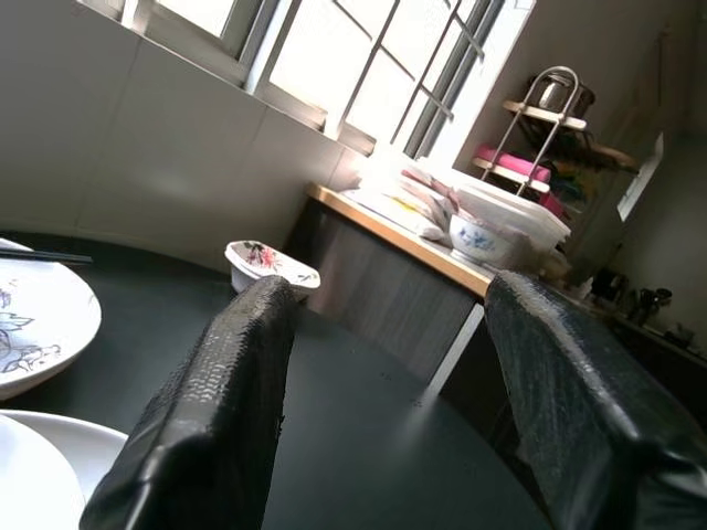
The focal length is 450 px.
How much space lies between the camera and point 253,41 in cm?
71.0

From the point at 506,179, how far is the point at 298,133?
649 millimetres

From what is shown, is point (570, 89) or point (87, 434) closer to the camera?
point (87, 434)

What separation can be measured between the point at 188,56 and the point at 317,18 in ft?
0.882

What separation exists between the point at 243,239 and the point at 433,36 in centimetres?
62.5

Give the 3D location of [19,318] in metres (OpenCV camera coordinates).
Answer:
(-0.251, 0.044, 0.341)

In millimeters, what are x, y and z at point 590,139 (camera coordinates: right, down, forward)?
(613, -307, 1118)

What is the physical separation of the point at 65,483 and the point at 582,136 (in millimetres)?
1234

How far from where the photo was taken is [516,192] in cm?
115.6

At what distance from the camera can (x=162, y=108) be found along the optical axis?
56.5cm

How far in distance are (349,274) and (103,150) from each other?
1.318 ft

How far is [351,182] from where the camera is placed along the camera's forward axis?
89.7 centimetres

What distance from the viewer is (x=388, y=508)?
346mm

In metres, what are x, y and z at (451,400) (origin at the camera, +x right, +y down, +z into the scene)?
(0.157, 0.212, 0.678)

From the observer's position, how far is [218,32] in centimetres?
69.2

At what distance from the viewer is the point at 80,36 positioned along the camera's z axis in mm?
469

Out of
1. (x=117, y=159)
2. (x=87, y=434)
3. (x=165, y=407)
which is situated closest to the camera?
(x=165, y=407)

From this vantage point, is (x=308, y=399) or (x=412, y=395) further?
(x=412, y=395)

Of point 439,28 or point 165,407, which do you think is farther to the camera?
point 439,28

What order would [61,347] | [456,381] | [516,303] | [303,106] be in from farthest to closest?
1. [303,106]
2. [456,381]
3. [61,347]
4. [516,303]

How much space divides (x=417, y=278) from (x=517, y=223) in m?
0.304

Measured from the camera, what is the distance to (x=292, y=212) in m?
0.824

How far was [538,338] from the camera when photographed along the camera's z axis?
76 mm
